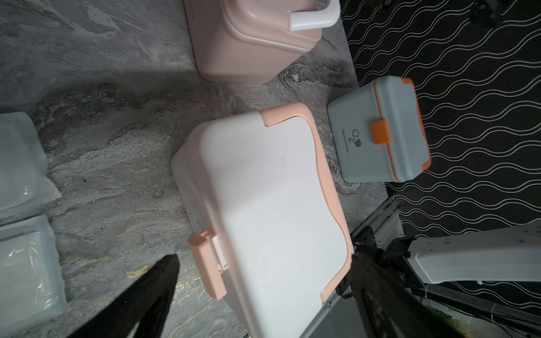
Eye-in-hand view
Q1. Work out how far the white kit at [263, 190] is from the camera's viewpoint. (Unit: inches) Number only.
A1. 7.0

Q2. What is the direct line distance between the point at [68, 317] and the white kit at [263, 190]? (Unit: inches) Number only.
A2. 9.7

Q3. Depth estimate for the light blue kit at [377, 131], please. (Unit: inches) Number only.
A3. 15.8

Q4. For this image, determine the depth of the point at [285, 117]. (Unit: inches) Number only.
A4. 8.1

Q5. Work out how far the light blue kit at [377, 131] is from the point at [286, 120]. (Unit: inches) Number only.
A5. 11.5

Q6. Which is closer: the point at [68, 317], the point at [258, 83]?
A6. point at [68, 317]

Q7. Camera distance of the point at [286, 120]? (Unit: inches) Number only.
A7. 8.1

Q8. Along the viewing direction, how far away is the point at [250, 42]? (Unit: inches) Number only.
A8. 9.2

